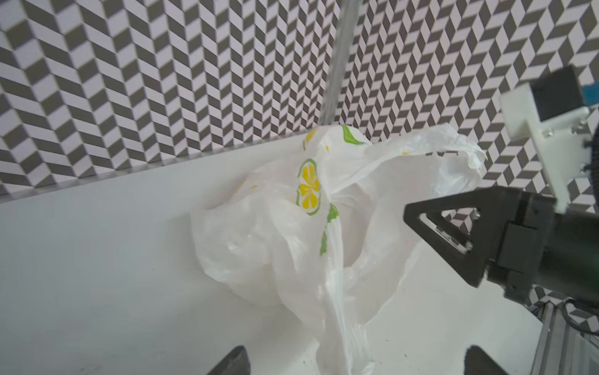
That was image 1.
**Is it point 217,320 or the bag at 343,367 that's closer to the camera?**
bag at 343,367

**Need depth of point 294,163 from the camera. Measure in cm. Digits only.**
35.2

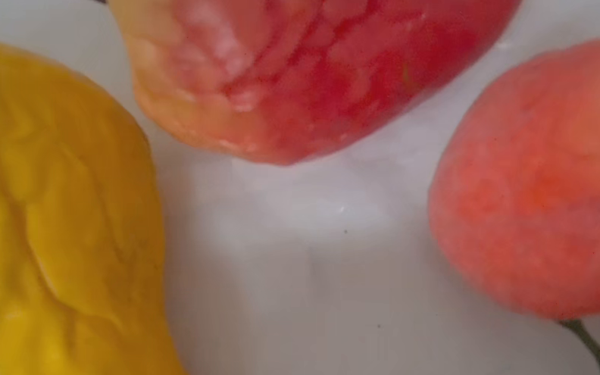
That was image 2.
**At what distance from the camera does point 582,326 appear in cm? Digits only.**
10.1

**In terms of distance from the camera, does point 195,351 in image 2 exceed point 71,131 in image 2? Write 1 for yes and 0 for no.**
1

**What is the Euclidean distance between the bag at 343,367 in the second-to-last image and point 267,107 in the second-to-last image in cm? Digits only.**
56.0

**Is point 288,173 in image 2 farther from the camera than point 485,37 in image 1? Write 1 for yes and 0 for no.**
0

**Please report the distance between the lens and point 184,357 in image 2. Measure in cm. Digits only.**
11.5

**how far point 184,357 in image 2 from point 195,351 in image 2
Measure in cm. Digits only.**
0.3

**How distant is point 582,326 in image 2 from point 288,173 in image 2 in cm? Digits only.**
7.0

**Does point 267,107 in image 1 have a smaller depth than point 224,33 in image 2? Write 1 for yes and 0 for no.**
0

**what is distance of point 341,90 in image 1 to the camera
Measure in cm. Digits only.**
73.0

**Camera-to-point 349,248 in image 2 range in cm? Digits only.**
11.5

